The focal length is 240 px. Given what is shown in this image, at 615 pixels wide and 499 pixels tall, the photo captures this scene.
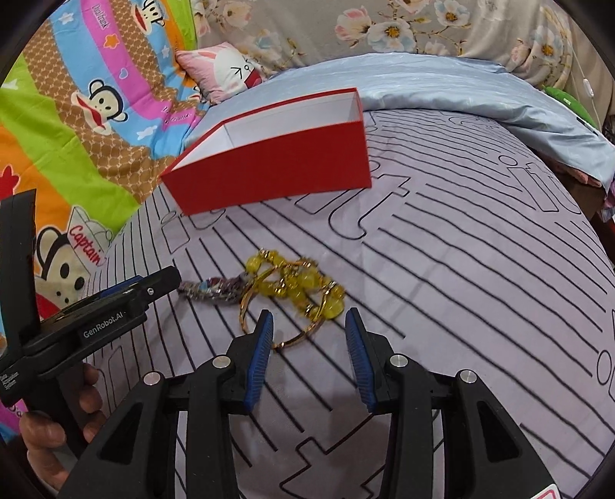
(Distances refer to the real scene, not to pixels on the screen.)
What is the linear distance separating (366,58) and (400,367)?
1.163 m

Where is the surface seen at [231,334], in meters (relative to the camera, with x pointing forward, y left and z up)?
(0.148, 0.052, -0.051)

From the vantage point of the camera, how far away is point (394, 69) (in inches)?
22.23

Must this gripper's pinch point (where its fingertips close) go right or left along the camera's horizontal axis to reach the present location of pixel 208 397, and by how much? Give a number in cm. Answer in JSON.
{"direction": "left", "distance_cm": 3.2}

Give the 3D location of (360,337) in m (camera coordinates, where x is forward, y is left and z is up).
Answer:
(0.093, -0.021, -0.033)

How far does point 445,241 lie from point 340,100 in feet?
0.876

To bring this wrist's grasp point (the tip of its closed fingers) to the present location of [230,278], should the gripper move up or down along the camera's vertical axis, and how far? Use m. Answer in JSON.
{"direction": "up", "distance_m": 0.021}

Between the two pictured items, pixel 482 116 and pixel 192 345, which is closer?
pixel 192 345

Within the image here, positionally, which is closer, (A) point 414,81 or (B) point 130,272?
(B) point 130,272

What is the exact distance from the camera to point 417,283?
0.449ft

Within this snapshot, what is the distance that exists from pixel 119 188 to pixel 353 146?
484 millimetres

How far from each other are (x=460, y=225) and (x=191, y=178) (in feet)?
0.847

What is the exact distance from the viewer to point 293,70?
33.51 inches

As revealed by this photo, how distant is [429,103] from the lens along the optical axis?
1.032ft

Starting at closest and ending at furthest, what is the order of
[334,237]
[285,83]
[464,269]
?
[464,269]
[334,237]
[285,83]

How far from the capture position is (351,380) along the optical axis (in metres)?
0.111

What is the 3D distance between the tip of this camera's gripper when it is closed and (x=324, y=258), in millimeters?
56

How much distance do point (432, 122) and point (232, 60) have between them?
98.2cm

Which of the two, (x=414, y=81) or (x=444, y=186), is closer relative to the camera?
(x=444, y=186)

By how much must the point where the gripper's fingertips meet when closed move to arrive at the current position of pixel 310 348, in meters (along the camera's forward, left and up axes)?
(0.000, 0.000, -0.015)

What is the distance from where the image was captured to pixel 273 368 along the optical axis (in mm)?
127

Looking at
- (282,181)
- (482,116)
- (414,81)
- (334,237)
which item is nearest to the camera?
(334,237)

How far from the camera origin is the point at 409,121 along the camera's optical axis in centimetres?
29.9

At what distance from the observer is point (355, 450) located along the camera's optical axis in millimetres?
85

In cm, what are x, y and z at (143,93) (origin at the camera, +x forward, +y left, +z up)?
(47.6, 52.6, 52.2)

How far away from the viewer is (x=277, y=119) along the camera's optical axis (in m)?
0.327

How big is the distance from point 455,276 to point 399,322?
0.161 feet
